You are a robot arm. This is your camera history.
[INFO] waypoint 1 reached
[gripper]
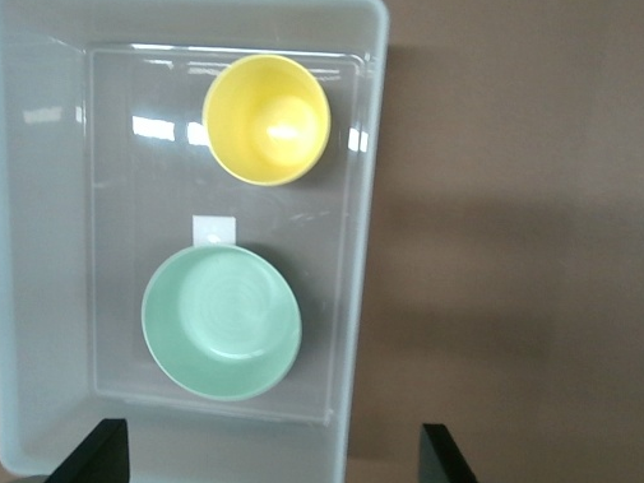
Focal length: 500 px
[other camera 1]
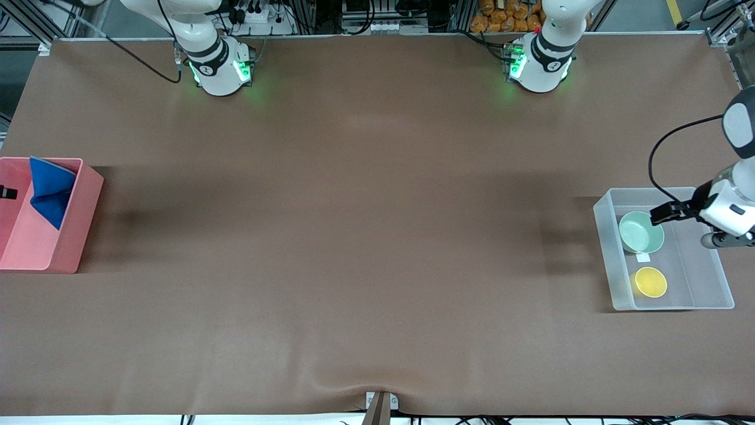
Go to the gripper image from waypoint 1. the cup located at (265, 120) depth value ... 15.0 inches
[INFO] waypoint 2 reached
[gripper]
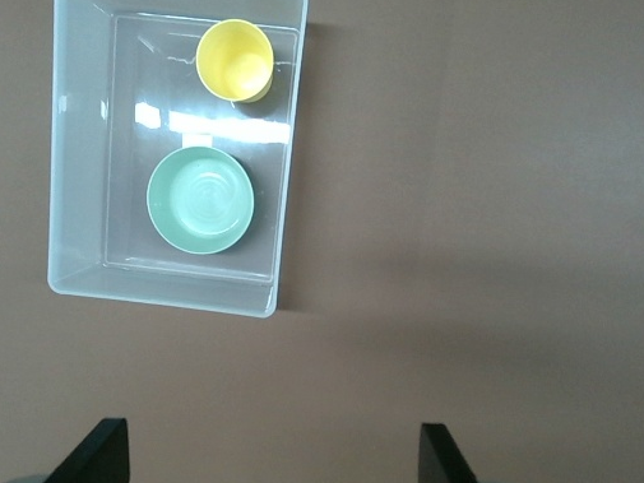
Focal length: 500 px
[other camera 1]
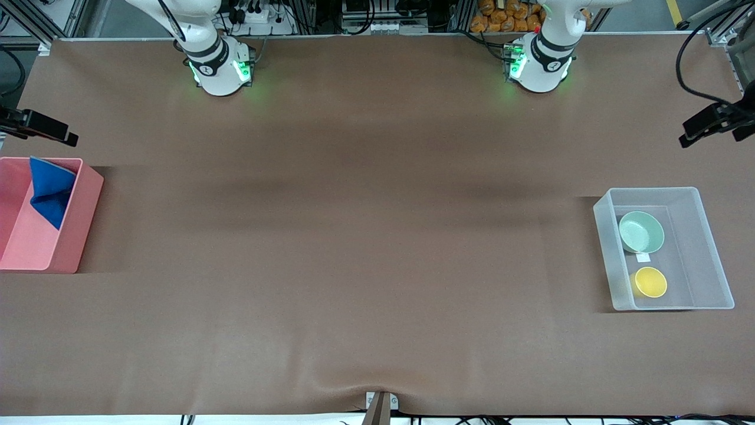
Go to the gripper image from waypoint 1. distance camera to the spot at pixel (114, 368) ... 16.8 inches
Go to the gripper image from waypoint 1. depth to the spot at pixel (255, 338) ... 16.1 inches
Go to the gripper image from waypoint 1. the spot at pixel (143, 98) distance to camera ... 15.3 inches
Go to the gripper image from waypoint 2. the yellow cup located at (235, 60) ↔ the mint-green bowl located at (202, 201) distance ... 6.6 inches
